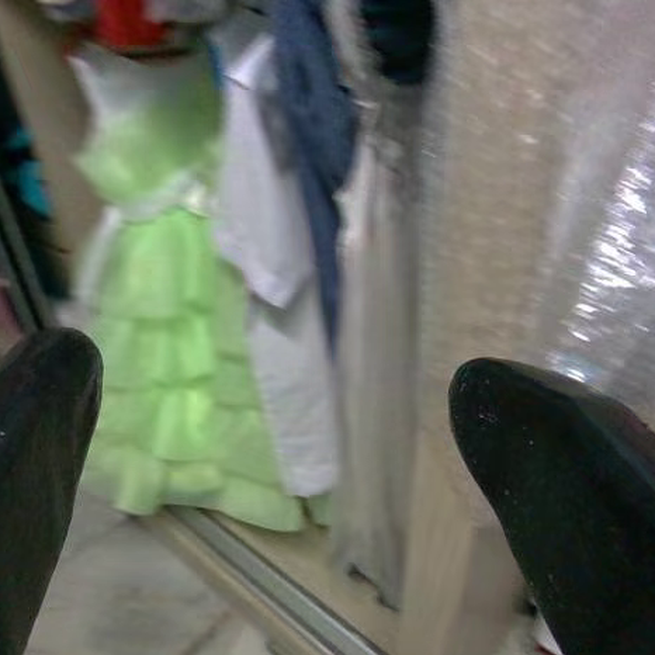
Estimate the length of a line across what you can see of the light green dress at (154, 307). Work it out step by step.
Actual size ≈ 49.4 cm
Edges: (116, 119), (194, 504)
Size in pixels = sqrt((194 - 116)^2 + (504 - 119)^2) = 393 px
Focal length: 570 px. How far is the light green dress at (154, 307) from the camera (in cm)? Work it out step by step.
Distance = focal length * actual size / size in pixels = 570 * 49.4 / 393 = 71.6 cm
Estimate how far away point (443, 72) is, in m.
0.226
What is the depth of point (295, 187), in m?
0.450
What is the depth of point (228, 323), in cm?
59.0
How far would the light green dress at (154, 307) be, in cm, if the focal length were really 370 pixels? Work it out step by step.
Distance = focal length * actual size / size in pixels = 370 * 49.4 / 393 = 46.5 cm
